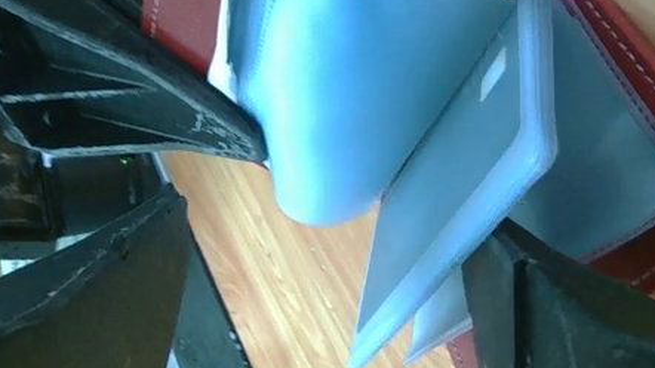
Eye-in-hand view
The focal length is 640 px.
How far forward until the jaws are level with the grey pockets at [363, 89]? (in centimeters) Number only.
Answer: 1.5
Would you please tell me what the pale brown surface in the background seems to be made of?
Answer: Wood or a wood-look material
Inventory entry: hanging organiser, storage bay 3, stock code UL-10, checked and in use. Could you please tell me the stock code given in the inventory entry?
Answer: The stock code is UL-10.
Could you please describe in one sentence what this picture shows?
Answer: A close-up view shows dark, worn gripper fingers around a light-blue item with reddish-brown stitched trim, with a wood-grain surface behind it.
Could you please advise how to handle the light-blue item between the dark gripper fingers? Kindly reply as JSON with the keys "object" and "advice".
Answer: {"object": "light-blue item with reddish-brown stitched trim", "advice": "Grip it gently by an edge and move slowly so that the soft-looking material does not tear or snag."}
